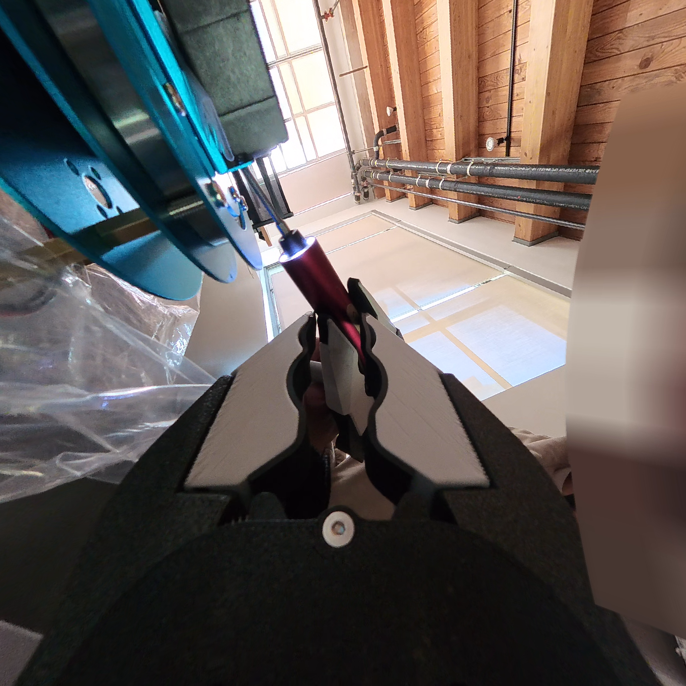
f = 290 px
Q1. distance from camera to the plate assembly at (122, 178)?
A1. 5.6cm

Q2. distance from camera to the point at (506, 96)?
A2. 287.8cm

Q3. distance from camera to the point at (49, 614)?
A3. 6.9cm

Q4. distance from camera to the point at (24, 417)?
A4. 8.0cm

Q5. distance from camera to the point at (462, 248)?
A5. 332.3cm

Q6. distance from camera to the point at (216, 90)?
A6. 7.5cm

